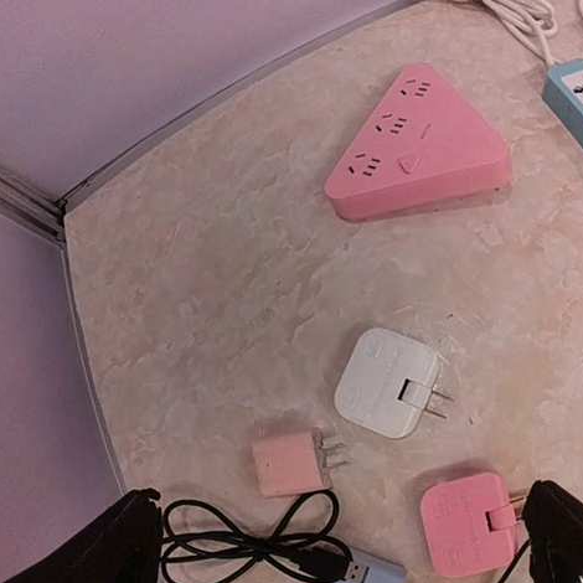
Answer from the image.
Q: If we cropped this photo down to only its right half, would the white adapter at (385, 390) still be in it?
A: yes
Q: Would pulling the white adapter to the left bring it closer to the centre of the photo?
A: yes
